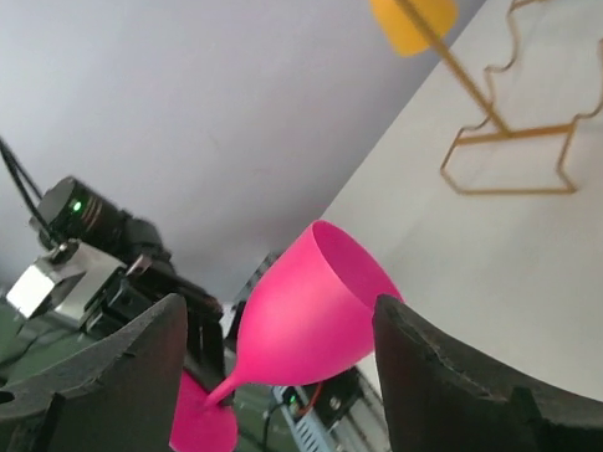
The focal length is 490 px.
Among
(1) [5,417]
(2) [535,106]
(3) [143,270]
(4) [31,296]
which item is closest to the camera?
(1) [5,417]

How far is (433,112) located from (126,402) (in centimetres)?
78.1

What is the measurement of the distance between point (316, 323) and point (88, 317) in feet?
0.65

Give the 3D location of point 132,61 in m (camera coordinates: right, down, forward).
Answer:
(-0.259, -0.251, 0.740)

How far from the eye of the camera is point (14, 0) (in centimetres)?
65.8

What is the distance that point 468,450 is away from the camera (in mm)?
74

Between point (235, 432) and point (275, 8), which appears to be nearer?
point (235, 432)

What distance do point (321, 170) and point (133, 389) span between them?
843 mm

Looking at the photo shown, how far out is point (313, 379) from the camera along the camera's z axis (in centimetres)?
29.0

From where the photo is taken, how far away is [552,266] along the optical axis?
0.50 metres

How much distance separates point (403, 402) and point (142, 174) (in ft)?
2.51

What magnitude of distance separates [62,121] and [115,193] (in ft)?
0.45

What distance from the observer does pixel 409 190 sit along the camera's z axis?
0.74m

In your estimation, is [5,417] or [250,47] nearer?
[5,417]

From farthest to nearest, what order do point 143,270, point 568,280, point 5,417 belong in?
point 568,280 > point 143,270 > point 5,417

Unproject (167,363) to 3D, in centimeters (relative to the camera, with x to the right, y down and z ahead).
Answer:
(-3.4, 3.5, 11.9)

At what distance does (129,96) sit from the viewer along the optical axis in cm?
75.7

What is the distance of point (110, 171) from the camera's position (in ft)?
2.59

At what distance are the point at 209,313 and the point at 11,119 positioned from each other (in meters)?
0.52

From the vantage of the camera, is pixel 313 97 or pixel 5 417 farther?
pixel 313 97

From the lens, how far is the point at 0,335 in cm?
79.9

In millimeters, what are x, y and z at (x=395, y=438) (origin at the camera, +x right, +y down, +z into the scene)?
(24, 54, 120)

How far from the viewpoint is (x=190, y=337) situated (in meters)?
0.39
